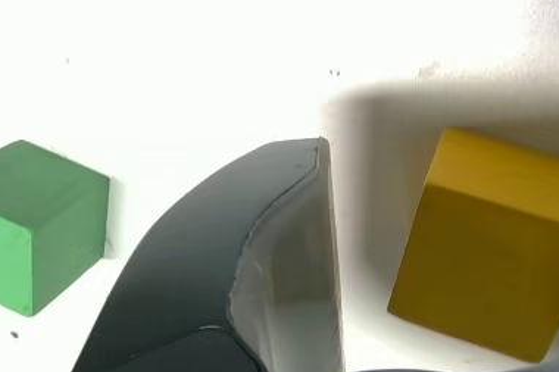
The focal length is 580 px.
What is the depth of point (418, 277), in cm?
14.1
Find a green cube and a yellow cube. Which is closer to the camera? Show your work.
Green cube: pixel (19, 227), depth ≈ 17.6 cm
Yellow cube: pixel (503, 249), depth ≈ 13.1 cm
Depths: 13.1 < 17.6
Closer to the camera: yellow cube
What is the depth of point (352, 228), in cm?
18.6
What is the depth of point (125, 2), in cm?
17.5
